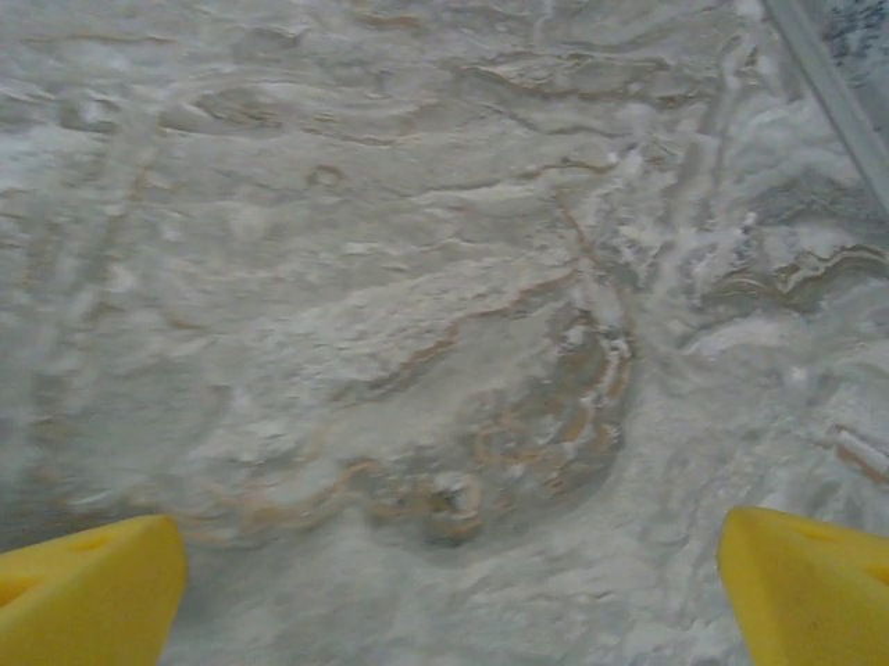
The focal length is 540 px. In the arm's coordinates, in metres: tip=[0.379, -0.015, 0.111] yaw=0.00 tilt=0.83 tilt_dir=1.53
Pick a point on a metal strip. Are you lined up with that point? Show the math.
Metal strip: at (834, 83)
Going straight down, the gripper lands at: (440, 545)
Error right in the image: about 0.206 m
Error up in the image: about 0.217 m
Image right, in the arm's axes = (cos(yaw), sin(yaw)) = (cos(0.00), sin(0.00)) = (1.000, 0.000)
Image up, in the arm's axes = (-sin(yaw), cos(yaw)) = (0.000, 1.000)
Move = error right * image right + error up * image up = 0.206 * (1.000, 0.000) + 0.217 * (0.000, 1.000) = (0.206, 0.217) m
New position = tip + move = (0.379, -0.015) + (0.206, 0.217) = (0.585, 0.202) m
Length of the move = sqrt(0.206^2 + 0.217^2) = 0.299 m
Lined up (within 0.02 m)? 0.299 >= 0.02, so no
